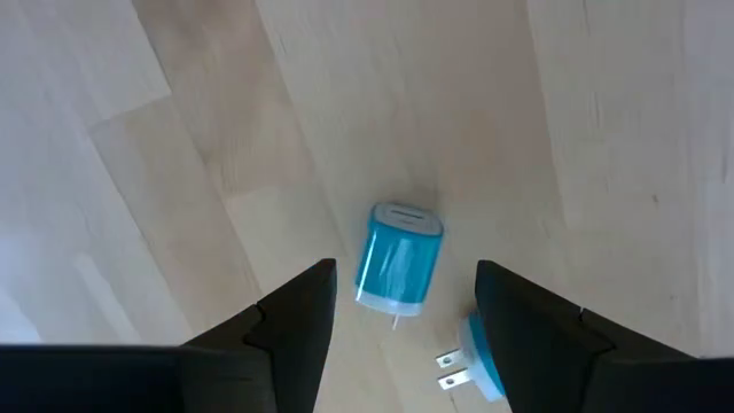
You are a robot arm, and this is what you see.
1. Quick one: depth of the light-blue block seen at [399, 258]? Reply in plain English.
The camera is 141mm from the light-blue block seen at [399, 258].
2. What's the depth of the spot at pixel [400, 197] in this frame? Reply in plain English.
The spot at pixel [400, 197] sits about 158mm away.
3. Quick one: depth of the spot at pixel [624, 143]? Reply in plain English.
The depth is 140mm.
4. Along the viewing direction, how far away is the spot at pixel [410, 353]? Reply in plain English.
Roughly 183mm.
5. does the camera sit more than 260mm from the spot at pixel [266, 108]
no
6. How far is the spot at pixel [666, 91] from me, looking through this camera? Reply in plain English.
Its depth is about 132mm.
7. In this picture, how far from the camera is the spot at pixel [593, 102]? Reply in plain English.
About 137mm from the camera.
8. What's the range from the camera to the spot at pixel [38, 176]? Reply in plain English.
I'd estimate 177mm.
